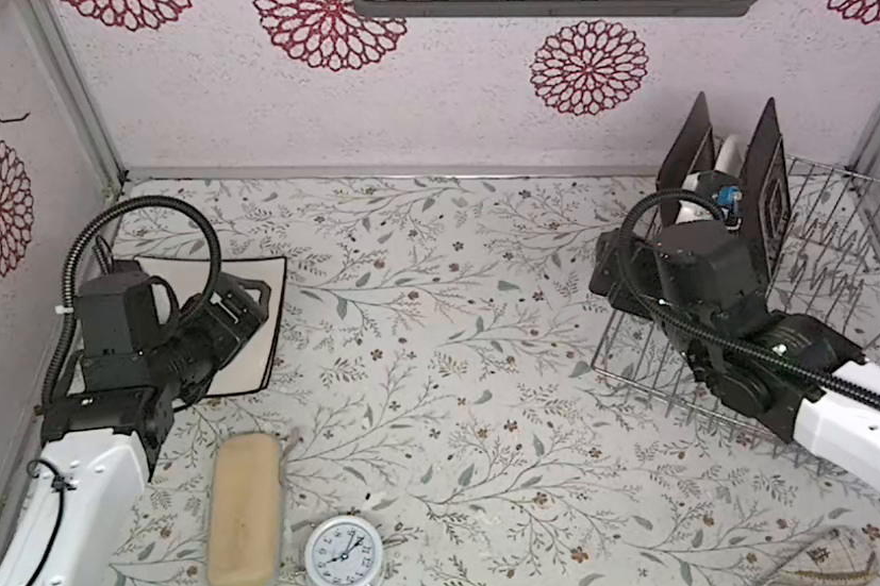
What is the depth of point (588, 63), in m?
1.141
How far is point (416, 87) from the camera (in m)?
1.165
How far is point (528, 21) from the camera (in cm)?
108.6
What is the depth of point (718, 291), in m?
0.579
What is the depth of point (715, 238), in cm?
58.6
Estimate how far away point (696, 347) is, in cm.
62.0
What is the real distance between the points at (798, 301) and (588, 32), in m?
0.469
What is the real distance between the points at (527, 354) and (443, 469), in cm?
19.1
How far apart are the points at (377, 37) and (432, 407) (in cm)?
51.1
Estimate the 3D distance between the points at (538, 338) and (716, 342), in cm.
49.1
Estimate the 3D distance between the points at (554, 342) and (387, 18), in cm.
49.1
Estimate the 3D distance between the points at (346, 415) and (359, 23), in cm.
52.4
